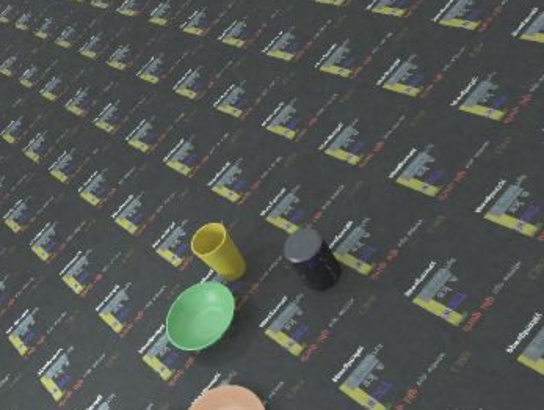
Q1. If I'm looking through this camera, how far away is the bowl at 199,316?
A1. 135 cm

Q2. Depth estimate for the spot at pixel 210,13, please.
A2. 205 cm

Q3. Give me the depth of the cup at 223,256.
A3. 131 cm

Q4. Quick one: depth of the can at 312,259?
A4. 120 cm

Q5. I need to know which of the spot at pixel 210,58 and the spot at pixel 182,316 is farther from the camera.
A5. the spot at pixel 210,58

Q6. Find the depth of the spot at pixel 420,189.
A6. 132 cm

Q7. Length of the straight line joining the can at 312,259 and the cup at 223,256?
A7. 20 cm

